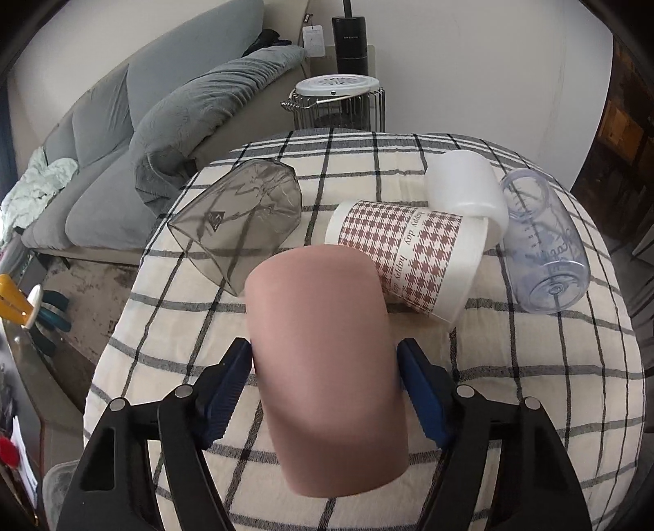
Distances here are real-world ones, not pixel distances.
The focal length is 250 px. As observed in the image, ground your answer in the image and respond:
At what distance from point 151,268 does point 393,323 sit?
0.233 m

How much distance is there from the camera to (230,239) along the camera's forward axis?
0.508 feet

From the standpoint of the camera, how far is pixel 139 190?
1.028 feet

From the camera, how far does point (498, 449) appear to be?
0.103 m

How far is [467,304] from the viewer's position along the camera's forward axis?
0.535 ft

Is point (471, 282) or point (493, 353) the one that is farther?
point (493, 353)

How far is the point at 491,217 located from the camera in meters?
0.142

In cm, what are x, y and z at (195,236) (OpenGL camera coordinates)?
(-7.8, 2.5, -13.7)

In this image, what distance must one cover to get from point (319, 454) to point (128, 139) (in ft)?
4.925

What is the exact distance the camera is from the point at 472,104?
0.813 m

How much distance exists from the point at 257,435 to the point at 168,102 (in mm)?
439

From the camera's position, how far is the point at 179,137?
26.4 centimetres

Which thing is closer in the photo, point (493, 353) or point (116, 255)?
point (493, 353)

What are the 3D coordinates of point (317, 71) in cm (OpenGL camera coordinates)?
(-2.7, 82.9, -76.0)

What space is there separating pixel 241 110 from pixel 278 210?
0.340 meters

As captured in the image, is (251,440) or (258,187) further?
(258,187)

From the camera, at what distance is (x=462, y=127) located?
3.060 ft

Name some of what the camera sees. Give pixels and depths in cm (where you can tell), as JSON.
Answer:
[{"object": "clear bottle-like cup", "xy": [539, 245]}, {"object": "wire basket", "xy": [339, 102]}, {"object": "smoky clear cup", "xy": [241, 229]}, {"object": "grey sofa", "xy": [122, 143]}, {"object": "checked tablecloth", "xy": [562, 395]}, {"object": "pink cup", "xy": [327, 360], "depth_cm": 9.1}]
